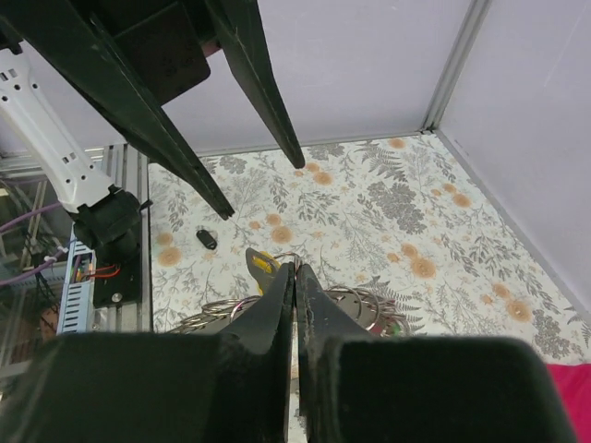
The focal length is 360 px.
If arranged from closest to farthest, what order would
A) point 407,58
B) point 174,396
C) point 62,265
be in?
1. point 174,396
2. point 62,265
3. point 407,58

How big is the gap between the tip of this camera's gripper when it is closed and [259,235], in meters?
0.526

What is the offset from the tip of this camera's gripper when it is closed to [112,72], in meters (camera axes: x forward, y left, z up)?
(-0.014, 0.070, 0.077)

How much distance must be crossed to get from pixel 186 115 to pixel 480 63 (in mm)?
657

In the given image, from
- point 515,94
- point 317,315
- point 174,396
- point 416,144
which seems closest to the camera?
point 174,396

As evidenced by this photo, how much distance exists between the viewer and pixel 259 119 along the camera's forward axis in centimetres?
84.3

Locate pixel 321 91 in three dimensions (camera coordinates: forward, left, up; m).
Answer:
(0.831, -0.053, 0.308)

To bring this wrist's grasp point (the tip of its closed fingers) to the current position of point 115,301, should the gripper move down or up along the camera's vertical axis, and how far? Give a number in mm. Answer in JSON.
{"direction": "down", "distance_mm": 99}

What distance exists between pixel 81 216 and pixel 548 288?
0.779 metres

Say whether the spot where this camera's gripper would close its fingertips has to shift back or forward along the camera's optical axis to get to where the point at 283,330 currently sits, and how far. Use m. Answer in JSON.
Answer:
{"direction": "back", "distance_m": 0.065}

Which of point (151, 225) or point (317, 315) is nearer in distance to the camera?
point (317, 315)

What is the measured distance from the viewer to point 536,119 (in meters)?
0.681

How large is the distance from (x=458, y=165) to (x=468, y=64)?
23.3 centimetres

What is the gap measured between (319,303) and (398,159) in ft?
2.641

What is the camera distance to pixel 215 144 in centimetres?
86.3

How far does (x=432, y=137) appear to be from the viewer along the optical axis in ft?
3.024

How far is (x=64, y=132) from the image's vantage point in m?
0.449

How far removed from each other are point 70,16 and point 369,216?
645 mm

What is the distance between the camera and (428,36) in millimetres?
790

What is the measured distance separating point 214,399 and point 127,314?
0.595 metres

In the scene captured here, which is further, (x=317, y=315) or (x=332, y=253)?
(x=332, y=253)

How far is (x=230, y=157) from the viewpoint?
80.2cm

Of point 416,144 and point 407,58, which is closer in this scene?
point 407,58

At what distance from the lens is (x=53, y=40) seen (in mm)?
123

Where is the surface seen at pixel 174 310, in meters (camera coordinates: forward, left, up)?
(0.563, 0.193, -0.133)

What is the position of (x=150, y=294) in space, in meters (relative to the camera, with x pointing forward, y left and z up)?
(0.578, 0.239, -0.111)

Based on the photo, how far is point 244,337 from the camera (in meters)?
0.075
